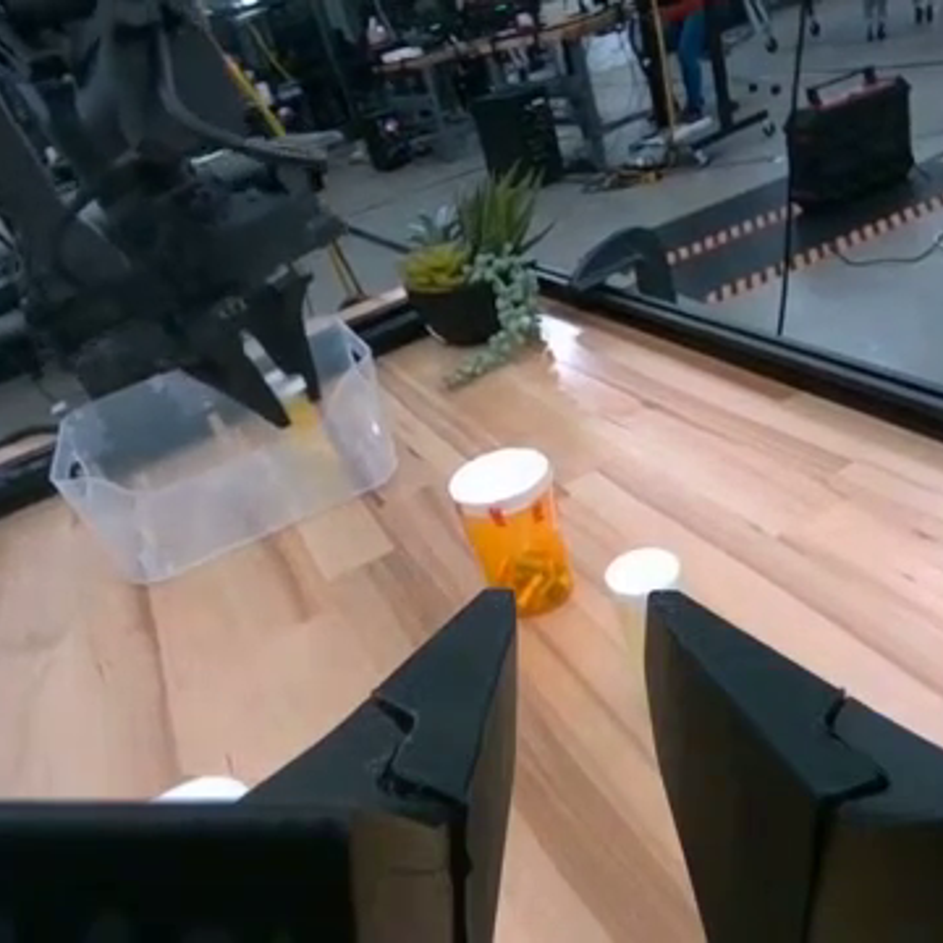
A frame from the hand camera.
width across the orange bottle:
4 cm
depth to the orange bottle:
37 cm
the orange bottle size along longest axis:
8 cm
